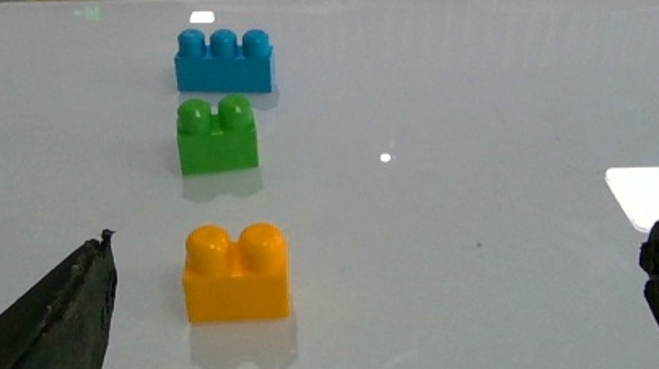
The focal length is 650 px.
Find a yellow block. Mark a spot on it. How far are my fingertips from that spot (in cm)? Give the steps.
Where the fingertips would meet: at (359, 228), depth ≈ 10.2 cm
Yellow block: at (238, 273), depth ≈ 38.1 cm
Forward = object depth − fingertip depth = 38.1 − 10.2 = 27.9 cm
Right of the fingertips ≈ -4.7 cm
Down from the fingertips ≈ 8.6 cm
Distance = √(forward² + right² + down²) = √(27.9² + (-4.7)² + 8.6²) = 29.6 cm
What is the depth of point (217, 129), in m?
0.523
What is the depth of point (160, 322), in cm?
40.4
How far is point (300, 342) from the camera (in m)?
0.391
